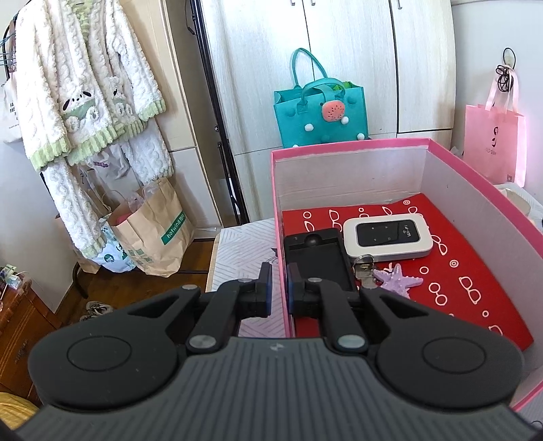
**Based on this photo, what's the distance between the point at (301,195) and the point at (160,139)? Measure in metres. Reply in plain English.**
The distance is about 0.925 m.

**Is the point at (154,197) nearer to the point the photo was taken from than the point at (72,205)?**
no

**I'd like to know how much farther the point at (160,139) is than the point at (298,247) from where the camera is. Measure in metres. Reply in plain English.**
0.746 m more distance.

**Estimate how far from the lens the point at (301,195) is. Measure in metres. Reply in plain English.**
Approximately 0.314 m.

